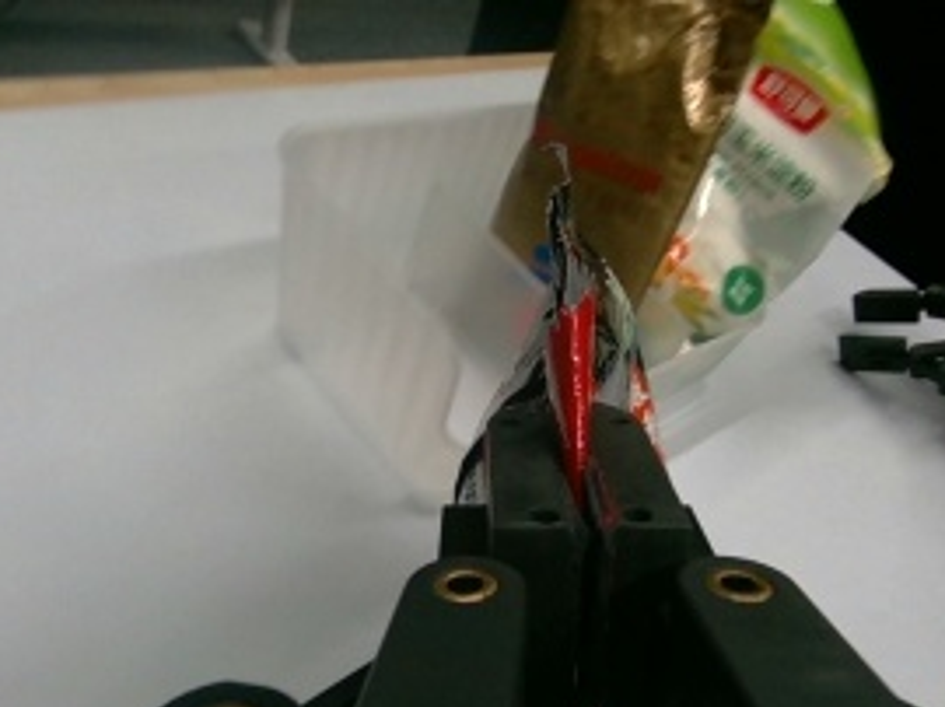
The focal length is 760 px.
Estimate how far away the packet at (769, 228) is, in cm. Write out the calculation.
True span ≈ 16.2 cm
Edges: (713, 352), (853, 43)
Span in the image = √((853 - 713)² + (352 - 43)²) = 339 px
Distance from the camera = focal length · true span / span in the image = 760 · 16.2 / 339 = 36.3 cm
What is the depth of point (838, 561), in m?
0.37
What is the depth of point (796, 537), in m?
0.37
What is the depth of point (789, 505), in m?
0.39
